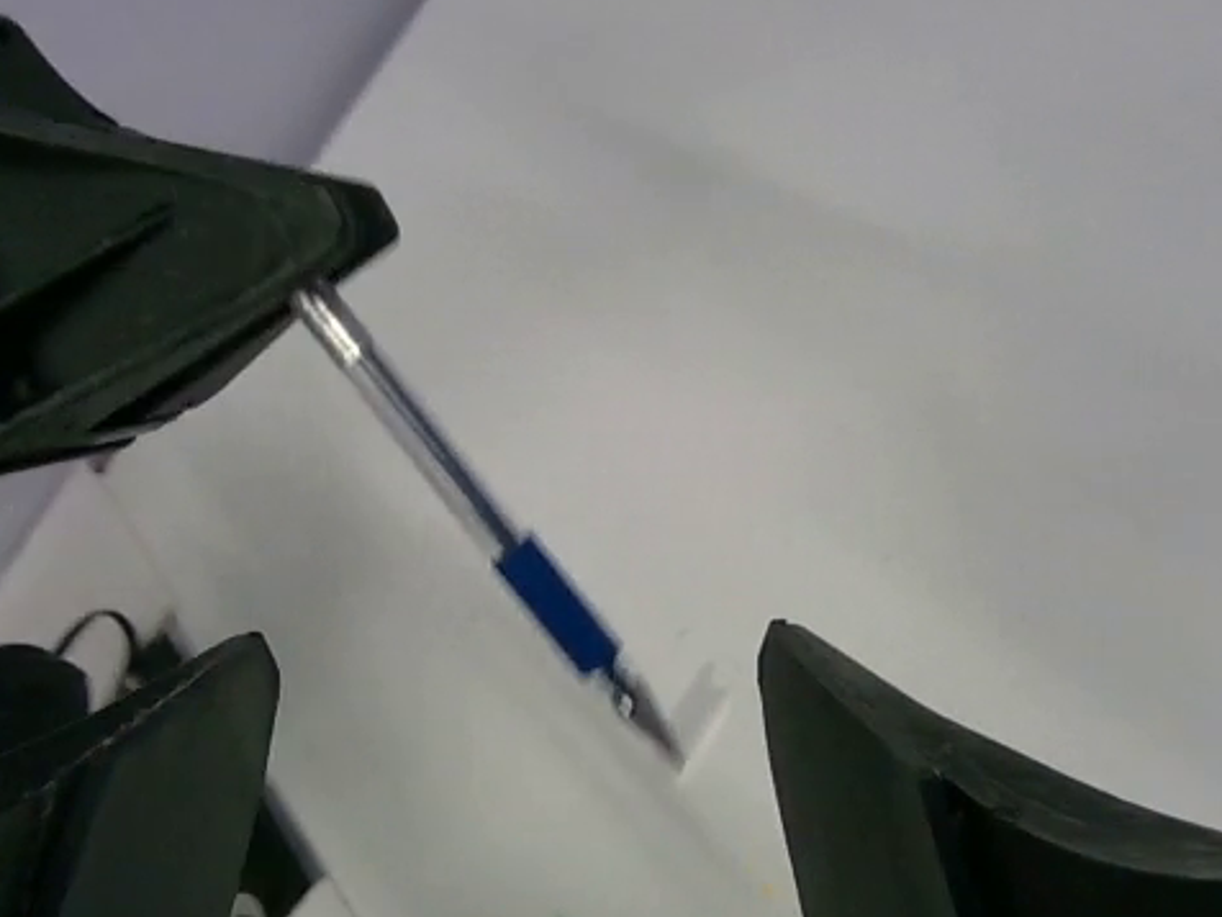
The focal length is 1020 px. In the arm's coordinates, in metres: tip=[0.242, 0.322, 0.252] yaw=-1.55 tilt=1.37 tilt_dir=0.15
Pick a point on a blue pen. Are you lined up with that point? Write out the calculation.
Blue pen: pixel (542, 589)
Going straight down, the gripper lands at: (927, 843)
Offset right in the picture ≈ -0.017 m
Offset up in the picture ≈ 0.025 m
Picture right, in the arm's axes = (cos(yaw), sin(yaw)) = (cos(-1.55), sin(-1.55)) = (0.021, -1.000)
Picture up, in the arm's axes = (-sin(yaw), cos(yaw)) = (1.000, 0.021)
Move = offset right · picture right + offset up · picture up = -0.017 · (0.021, -1.000) + 0.025 · (1.000, 0.021) = (0.025, 0.018) m
New position = tip + move = (0.242, 0.322) + (0.025, 0.018) = (0.267, 0.340) m
Length of the move = √(0.025² + 0.018²) = 0.031 m
Lined up (within 0.02 m)? 0.031 ≥ 0.02, so no
